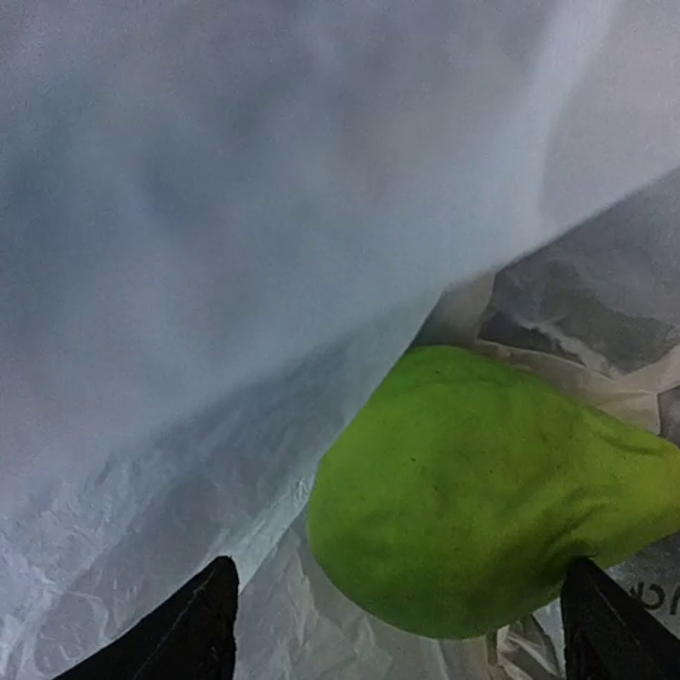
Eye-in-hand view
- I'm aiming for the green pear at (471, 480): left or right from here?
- right
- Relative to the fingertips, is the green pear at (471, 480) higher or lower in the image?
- higher
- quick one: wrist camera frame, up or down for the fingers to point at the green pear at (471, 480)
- up
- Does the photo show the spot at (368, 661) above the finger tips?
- no
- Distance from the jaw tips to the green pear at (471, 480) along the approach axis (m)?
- 0.008 m
